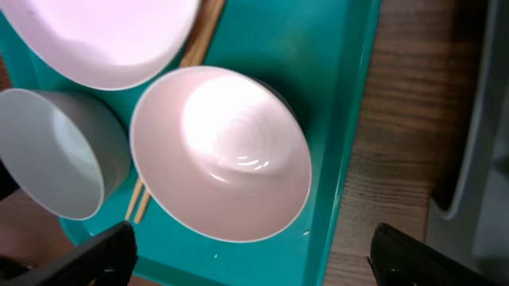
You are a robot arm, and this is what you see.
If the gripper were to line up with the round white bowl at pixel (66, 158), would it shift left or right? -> Looks like left.
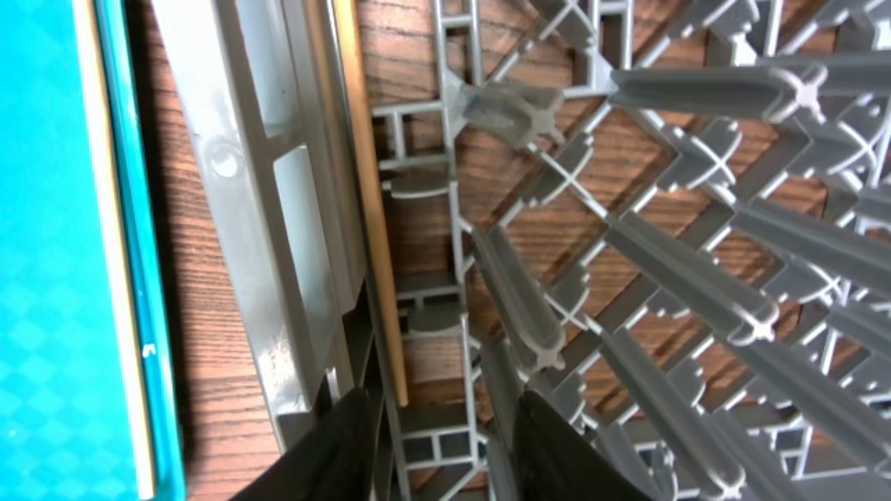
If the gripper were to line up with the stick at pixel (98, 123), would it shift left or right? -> Looks like left.
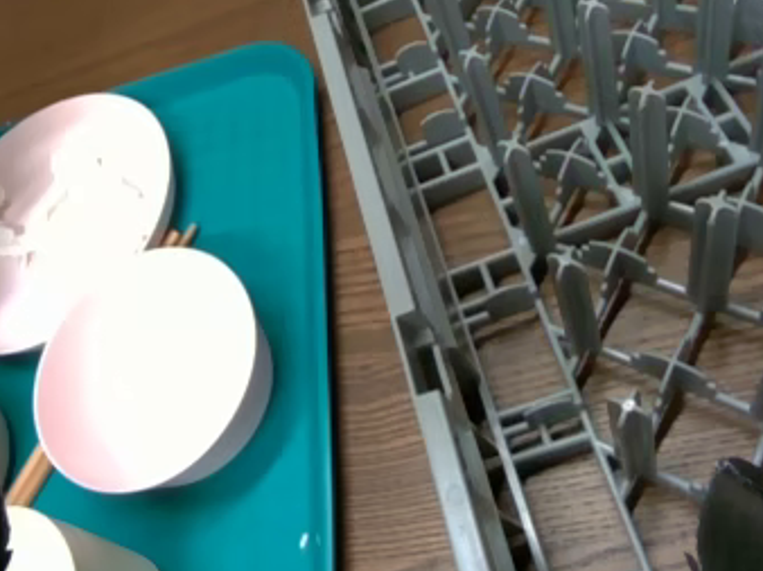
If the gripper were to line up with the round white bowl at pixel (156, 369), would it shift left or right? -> Looks like left.
